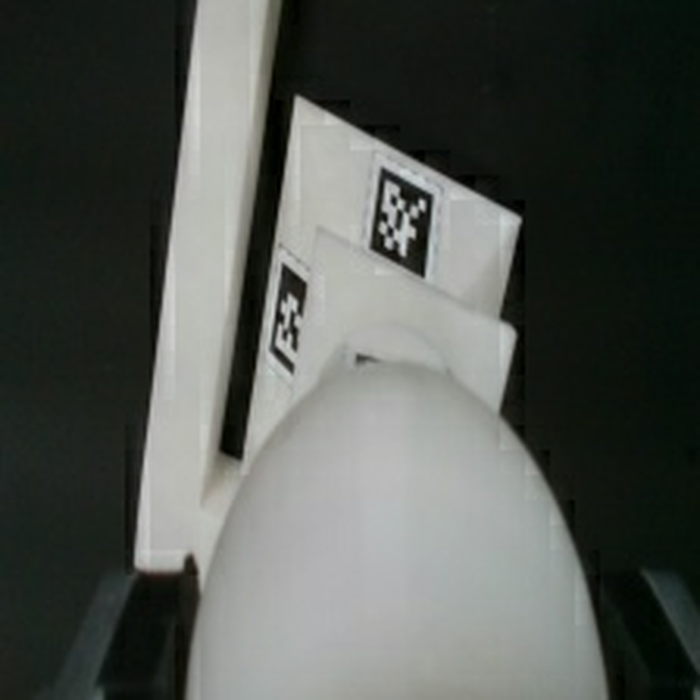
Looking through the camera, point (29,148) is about 18.4 cm away.
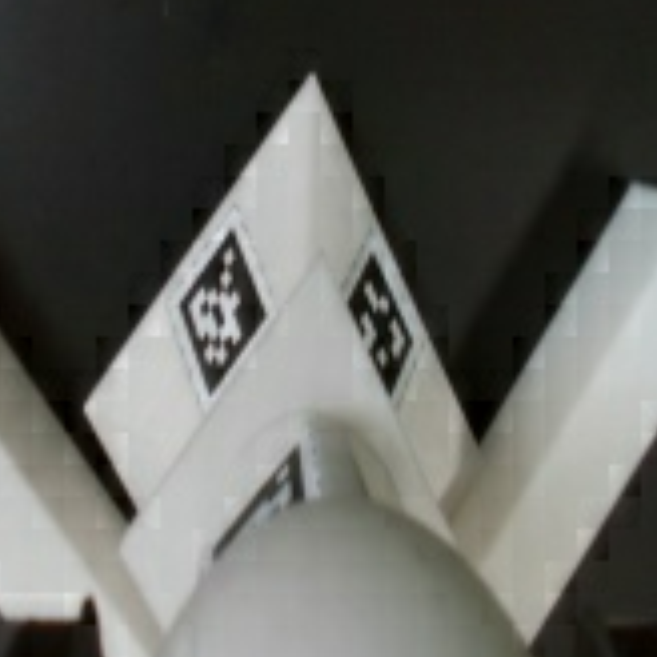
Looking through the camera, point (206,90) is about 18.3 cm away.
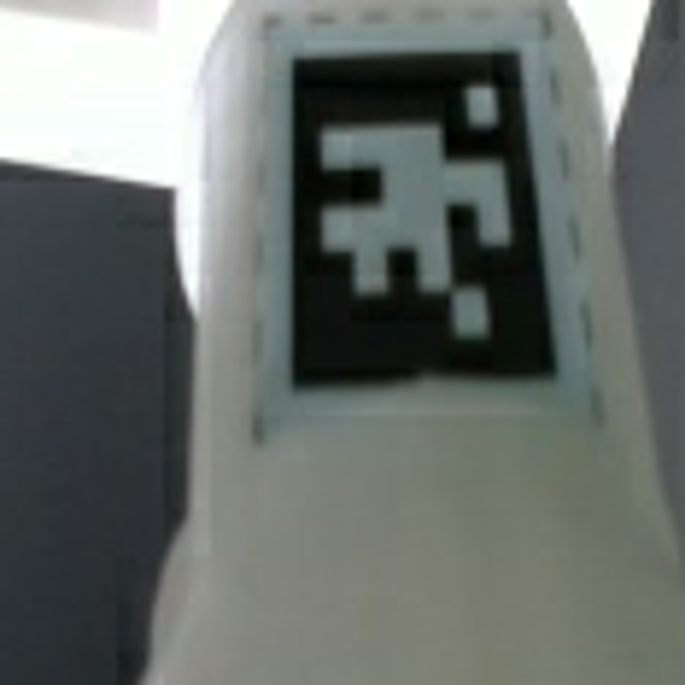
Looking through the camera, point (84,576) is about 29.3 cm away.
